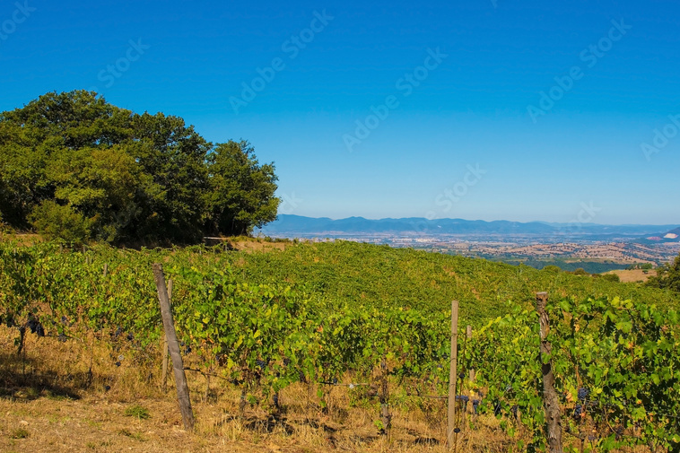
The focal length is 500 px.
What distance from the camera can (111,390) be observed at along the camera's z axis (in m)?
8.29

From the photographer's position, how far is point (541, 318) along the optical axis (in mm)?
5215

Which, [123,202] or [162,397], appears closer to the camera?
[162,397]

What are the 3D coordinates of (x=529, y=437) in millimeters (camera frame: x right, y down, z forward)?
(2685, 2994, 7016)

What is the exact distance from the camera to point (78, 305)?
10.2m

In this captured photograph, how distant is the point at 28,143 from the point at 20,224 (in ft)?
20.9

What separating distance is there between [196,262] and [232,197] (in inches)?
968

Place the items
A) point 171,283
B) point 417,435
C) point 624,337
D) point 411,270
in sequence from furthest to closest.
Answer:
point 411,270, point 171,283, point 417,435, point 624,337

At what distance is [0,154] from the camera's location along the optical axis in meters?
32.5

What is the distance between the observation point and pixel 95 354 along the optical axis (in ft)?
31.7

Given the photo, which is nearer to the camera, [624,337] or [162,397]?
[624,337]

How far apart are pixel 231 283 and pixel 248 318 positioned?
0.85 meters

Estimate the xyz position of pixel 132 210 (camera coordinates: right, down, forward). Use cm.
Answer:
(-1573, -119, 3754)

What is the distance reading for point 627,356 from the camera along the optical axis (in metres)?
5.42

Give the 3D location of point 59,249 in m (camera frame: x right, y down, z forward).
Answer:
(-9.88, 0.84, 17.40)

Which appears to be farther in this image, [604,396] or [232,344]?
[232,344]

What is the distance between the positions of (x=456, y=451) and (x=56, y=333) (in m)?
8.62

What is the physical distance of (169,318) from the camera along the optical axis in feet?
23.4

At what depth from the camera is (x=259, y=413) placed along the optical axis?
26.0 ft

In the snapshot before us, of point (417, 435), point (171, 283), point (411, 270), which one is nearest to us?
point (417, 435)

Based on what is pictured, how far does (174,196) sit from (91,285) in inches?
1339

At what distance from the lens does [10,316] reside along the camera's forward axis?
9412 millimetres

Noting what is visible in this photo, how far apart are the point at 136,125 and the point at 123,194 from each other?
1116 centimetres
